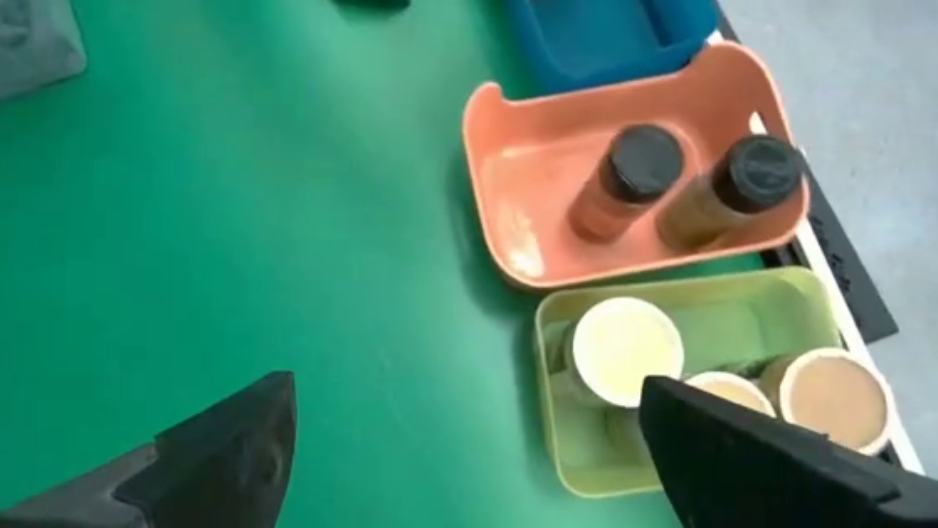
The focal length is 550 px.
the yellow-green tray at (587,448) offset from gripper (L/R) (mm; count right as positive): +105
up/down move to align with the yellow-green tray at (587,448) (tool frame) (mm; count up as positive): -180
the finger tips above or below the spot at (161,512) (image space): above
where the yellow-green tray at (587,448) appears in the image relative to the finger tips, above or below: below
